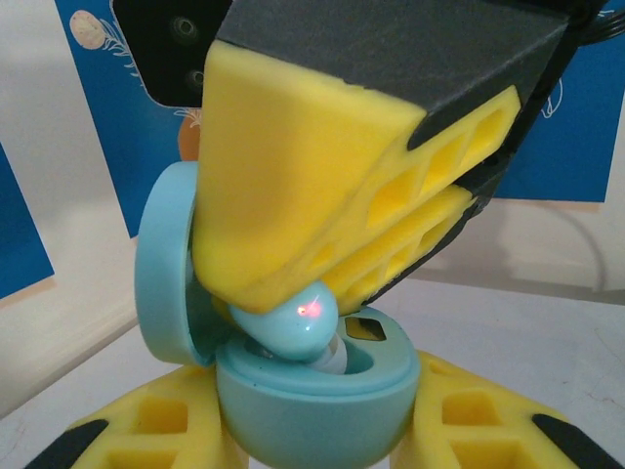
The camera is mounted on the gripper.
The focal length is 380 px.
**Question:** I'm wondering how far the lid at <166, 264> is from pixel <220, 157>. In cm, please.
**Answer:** 1.8 cm

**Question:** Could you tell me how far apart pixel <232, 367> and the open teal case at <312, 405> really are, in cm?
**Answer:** 1.6 cm

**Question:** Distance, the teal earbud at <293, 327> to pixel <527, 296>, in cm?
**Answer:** 60.7 cm

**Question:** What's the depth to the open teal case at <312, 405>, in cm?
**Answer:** 5.8 cm

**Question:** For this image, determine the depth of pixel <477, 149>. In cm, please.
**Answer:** 7.0 cm

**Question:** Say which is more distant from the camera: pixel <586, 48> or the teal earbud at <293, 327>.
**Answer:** pixel <586, 48>

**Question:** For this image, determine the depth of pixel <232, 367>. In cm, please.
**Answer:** 6.6 cm

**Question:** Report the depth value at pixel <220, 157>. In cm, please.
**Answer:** 5.5 cm

